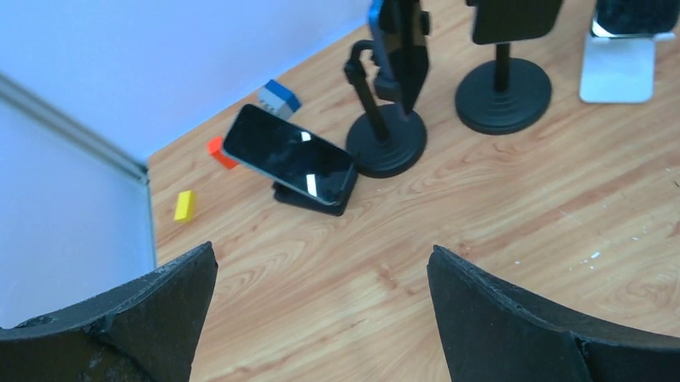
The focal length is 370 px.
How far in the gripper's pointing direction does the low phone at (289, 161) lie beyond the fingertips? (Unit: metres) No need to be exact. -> 0.23 metres
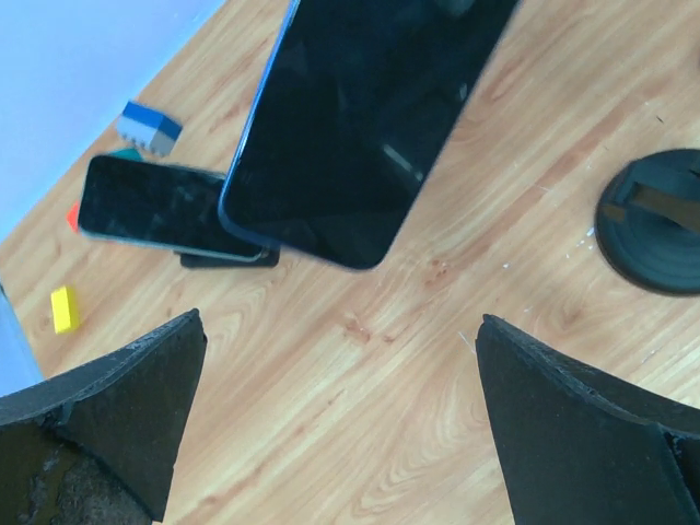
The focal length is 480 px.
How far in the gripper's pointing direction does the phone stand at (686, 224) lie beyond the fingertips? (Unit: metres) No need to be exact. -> 0.06 metres
